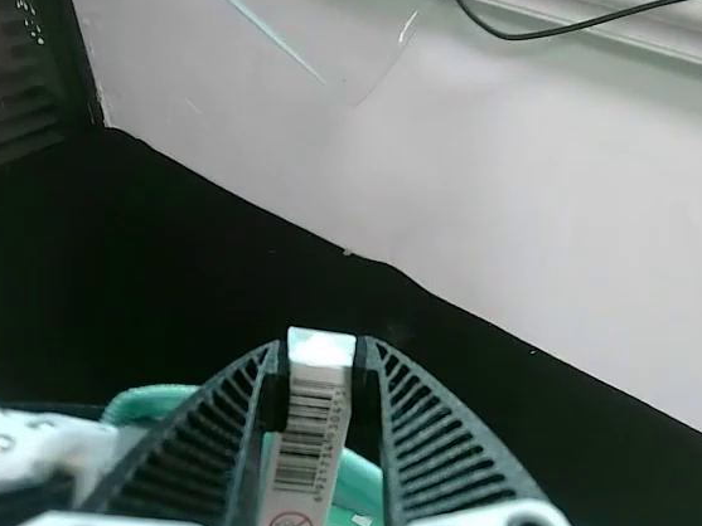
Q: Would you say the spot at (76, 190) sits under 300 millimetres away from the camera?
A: No.
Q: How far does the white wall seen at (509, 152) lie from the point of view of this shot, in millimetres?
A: 390
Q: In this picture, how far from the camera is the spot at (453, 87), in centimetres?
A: 38.4
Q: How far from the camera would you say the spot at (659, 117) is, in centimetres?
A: 31.3
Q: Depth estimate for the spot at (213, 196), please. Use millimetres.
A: 619
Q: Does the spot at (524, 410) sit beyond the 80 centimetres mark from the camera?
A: No.
